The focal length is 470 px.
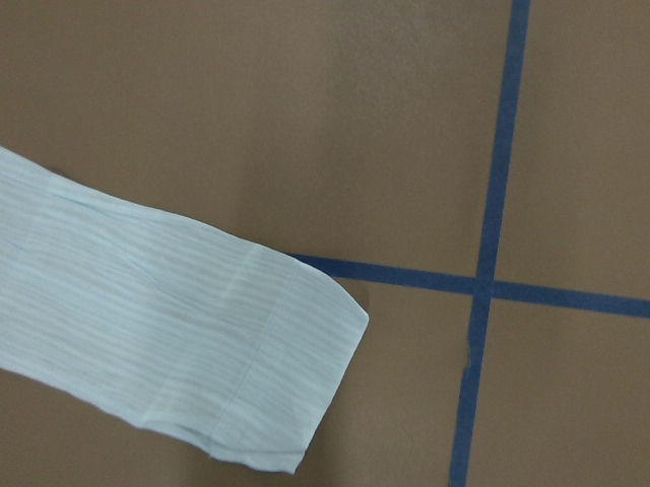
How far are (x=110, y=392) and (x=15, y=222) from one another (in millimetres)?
106

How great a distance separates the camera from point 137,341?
0.831ft

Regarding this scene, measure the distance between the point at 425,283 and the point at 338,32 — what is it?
14.1 centimetres

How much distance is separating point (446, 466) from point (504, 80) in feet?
0.678

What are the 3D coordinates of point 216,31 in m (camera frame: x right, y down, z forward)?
(-0.059, -0.113, 0.253)

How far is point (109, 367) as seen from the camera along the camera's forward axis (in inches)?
10.02

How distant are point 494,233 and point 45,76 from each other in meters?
0.258

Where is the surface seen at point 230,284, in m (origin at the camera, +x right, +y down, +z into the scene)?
(-0.052, 0.023, 0.252)

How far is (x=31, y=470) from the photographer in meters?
0.258

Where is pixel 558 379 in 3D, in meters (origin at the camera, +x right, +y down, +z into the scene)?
(0.122, 0.073, 0.247)

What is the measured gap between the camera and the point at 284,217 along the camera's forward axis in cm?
25.1

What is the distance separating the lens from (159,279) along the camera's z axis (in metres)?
0.253

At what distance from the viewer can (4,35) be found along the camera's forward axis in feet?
0.847

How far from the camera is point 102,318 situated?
0.254 meters

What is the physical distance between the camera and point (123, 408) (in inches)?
10.04

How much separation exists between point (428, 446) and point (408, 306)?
76 millimetres

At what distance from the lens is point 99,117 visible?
256 mm

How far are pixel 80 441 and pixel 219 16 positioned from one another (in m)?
0.244
